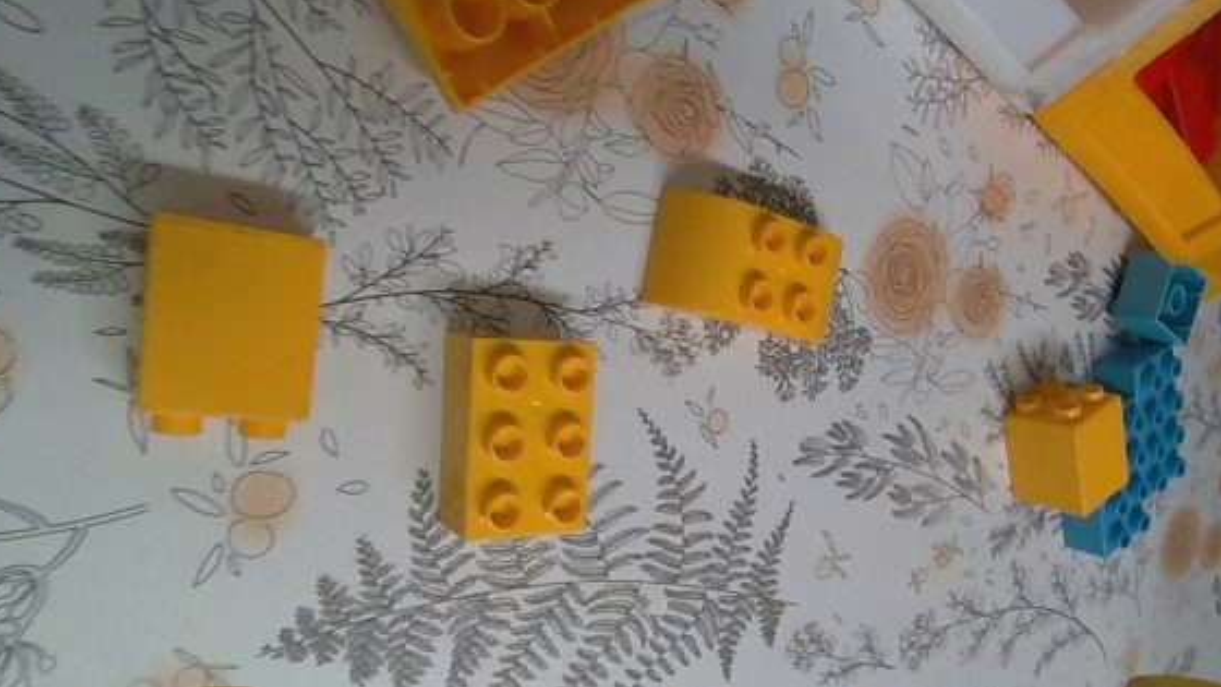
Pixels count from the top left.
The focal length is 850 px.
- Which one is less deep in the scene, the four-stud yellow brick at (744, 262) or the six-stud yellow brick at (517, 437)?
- the six-stud yellow brick
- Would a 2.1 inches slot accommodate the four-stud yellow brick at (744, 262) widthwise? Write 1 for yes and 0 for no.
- 1
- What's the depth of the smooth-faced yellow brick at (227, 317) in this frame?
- about 16.6 centimetres
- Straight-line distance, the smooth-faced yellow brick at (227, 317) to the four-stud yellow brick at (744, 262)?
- about 12.6 centimetres
